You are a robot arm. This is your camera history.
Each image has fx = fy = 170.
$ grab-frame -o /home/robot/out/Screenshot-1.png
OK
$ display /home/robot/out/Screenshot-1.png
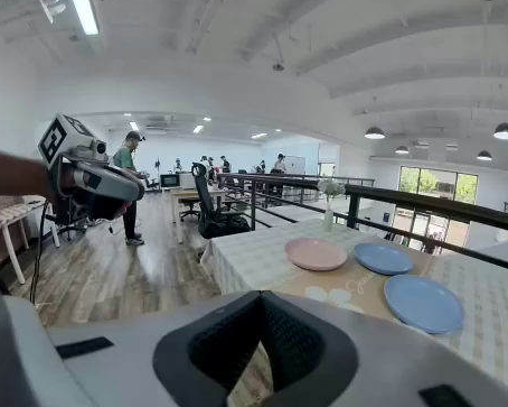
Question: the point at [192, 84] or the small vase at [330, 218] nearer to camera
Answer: small vase at [330, 218]

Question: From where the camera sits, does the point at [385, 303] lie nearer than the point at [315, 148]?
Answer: yes

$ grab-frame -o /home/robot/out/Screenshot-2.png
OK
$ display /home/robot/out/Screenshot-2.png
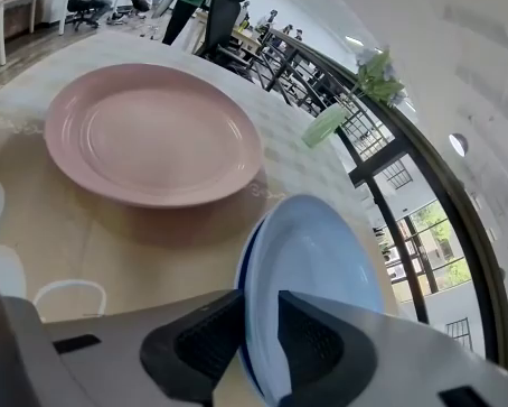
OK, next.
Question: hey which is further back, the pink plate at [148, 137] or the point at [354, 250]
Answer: point at [354, 250]

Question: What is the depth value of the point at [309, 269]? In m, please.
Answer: 0.19

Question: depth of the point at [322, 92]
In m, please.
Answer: 3.22

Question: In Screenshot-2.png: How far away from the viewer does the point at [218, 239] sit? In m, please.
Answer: 0.16

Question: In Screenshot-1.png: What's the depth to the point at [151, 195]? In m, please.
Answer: 5.70

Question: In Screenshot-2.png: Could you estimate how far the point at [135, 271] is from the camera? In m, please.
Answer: 0.11

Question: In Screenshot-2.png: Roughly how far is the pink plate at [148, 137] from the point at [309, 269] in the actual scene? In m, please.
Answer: 0.25

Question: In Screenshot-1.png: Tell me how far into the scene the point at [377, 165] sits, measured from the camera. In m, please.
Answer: 5.63

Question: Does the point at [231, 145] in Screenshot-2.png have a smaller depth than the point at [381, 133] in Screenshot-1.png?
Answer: yes

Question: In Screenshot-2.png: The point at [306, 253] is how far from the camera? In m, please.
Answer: 0.20

